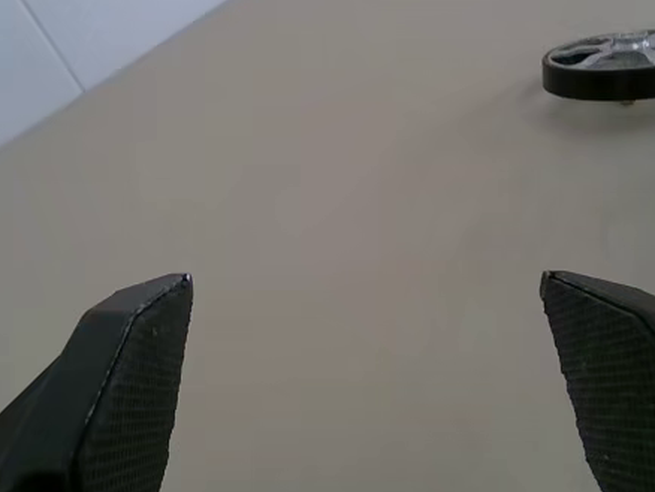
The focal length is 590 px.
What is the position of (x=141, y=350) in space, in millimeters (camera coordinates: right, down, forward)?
(-24, 13, 73)

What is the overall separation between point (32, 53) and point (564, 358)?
0.575 meters

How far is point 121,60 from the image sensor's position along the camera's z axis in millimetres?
584

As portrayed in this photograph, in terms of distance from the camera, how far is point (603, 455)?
0.086m

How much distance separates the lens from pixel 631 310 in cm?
7.8

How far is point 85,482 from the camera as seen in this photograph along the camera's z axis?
57mm

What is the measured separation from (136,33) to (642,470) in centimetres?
61.1

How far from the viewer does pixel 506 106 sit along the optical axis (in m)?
0.313

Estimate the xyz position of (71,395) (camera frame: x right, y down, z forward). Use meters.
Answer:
(-0.028, 0.016, 0.061)

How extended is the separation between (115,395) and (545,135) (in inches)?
10.53

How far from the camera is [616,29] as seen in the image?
329 millimetres

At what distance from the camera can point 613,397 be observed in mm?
82

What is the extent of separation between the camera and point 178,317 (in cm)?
9.2

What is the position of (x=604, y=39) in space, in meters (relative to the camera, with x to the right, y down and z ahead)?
(0.137, -0.103, 0.296)

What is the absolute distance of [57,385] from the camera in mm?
63
